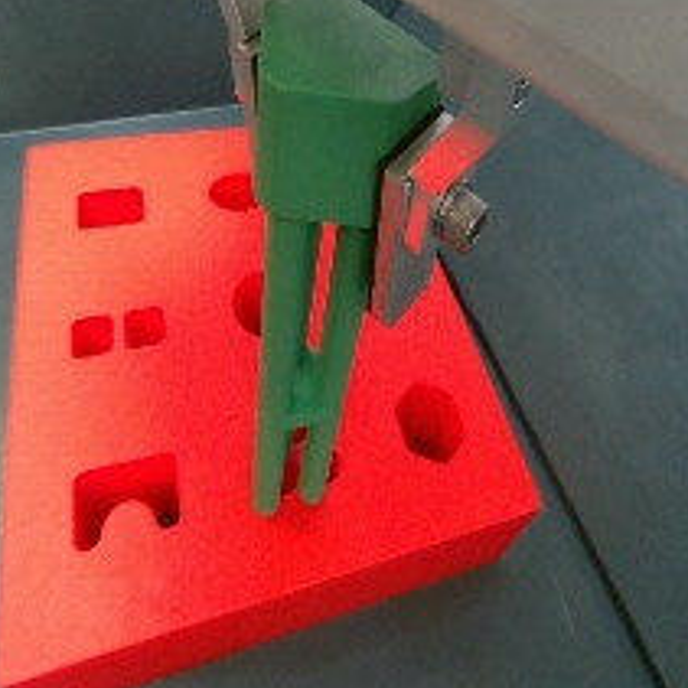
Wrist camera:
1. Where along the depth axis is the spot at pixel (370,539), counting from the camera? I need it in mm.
219 mm
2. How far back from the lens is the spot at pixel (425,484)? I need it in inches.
9.3 in
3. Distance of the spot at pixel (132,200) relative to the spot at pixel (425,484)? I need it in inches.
8.1 in
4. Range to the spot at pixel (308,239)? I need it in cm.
13.6 cm
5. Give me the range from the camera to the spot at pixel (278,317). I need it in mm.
148 mm
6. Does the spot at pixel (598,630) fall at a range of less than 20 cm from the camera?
no
